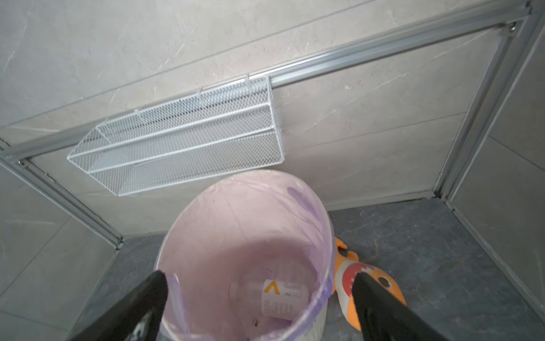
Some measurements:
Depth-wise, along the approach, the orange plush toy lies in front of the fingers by 212 mm.
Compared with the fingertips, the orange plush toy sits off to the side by 193 mm to the right.
